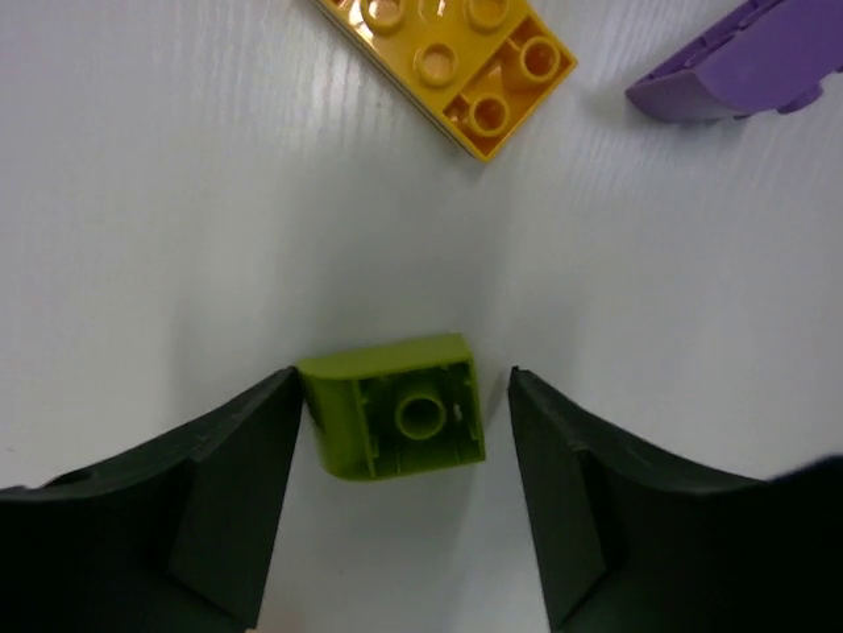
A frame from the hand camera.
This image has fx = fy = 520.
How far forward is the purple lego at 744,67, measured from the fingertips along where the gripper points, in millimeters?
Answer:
31 mm or so.
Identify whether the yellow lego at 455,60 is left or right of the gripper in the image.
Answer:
Right, that's it.
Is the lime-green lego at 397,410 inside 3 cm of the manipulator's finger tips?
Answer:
Yes.
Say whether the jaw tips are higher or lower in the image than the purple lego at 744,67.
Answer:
The jaw tips are lower in the image.
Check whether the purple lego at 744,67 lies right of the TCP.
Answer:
Yes.
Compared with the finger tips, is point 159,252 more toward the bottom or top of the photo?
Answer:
Point 159,252 is nearer the top of the photo than the finger tips.
